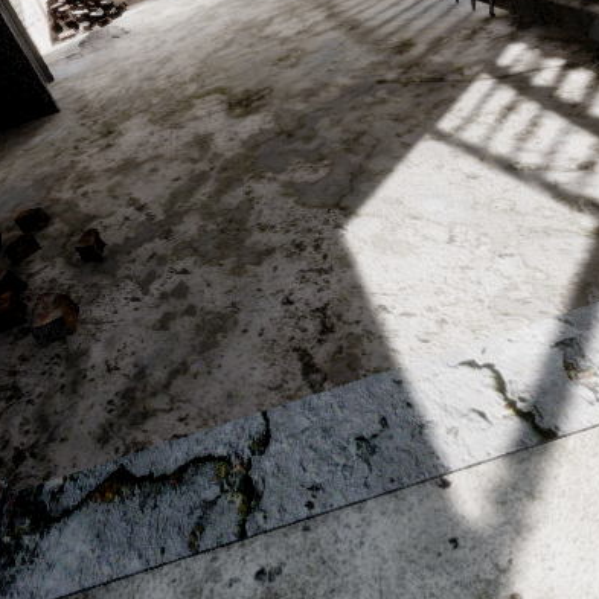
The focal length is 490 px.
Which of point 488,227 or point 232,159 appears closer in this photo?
point 488,227

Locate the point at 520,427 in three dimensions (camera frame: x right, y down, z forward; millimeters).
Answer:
(492, 277, 1124)

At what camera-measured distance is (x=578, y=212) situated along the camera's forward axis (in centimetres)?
155

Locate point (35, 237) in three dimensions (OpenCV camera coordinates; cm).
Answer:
(-137, -33, 251)

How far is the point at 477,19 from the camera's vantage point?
3097 mm

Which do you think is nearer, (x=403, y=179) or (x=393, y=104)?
(x=403, y=179)

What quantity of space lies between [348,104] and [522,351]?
74.3 inches

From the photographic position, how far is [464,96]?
234cm

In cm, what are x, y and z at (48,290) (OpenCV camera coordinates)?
(-107, -5, 209)

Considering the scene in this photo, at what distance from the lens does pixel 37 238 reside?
8.16 ft

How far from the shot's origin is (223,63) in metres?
4.00

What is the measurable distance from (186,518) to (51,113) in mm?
4271

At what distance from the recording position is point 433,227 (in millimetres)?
1689

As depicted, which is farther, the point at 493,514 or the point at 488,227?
the point at 488,227

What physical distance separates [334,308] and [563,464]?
72 centimetres

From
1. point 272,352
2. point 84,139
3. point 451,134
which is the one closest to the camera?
point 272,352

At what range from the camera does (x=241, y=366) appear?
148 cm

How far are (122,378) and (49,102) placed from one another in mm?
3712

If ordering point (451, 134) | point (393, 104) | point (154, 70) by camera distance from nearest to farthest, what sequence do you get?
point (451, 134) → point (393, 104) → point (154, 70)

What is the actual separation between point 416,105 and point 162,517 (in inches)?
83.9

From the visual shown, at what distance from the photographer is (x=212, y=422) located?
4.49 ft

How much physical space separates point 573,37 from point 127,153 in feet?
8.81

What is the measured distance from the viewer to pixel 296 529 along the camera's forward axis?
1.12 m
